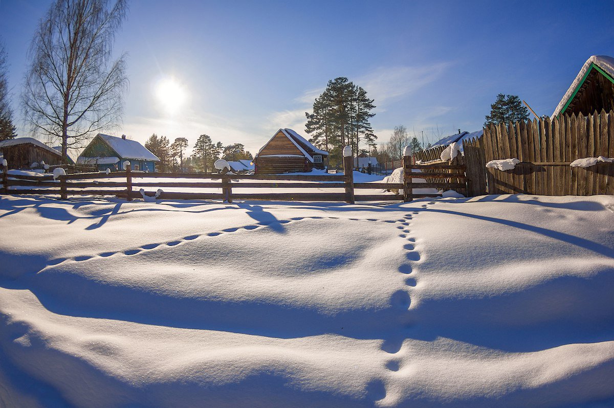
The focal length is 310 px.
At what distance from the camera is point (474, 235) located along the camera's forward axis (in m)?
4.00

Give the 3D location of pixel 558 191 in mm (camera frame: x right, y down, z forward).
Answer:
(4966, -237, 6023)

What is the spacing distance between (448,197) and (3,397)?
835cm

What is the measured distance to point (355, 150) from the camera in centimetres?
4950

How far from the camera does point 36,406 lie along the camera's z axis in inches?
70.9

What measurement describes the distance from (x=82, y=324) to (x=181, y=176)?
595cm

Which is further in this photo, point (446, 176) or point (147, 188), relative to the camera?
point (147, 188)

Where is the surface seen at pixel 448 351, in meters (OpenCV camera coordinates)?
(1.03, 1.07, 2.21)

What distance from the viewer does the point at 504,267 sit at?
3.21 meters

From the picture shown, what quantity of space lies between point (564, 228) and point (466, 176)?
428cm

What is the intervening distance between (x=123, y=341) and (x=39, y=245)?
3012 mm

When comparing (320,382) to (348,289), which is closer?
(320,382)

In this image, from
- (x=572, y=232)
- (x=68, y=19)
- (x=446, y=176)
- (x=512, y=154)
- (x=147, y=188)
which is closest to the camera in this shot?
(x=572, y=232)

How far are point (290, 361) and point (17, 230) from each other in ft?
18.3

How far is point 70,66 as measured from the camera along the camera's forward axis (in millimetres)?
15852

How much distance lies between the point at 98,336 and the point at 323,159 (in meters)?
37.7

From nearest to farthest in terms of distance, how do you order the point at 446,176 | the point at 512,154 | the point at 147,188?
the point at 512,154 < the point at 446,176 < the point at 147,188

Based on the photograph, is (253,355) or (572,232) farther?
(572,232)

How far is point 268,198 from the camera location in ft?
25.0

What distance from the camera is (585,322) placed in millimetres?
2514

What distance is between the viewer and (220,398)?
1762 millimetres

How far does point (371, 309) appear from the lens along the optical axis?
105 inches

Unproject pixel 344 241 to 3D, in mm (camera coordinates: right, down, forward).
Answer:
(497, 497, 4094)
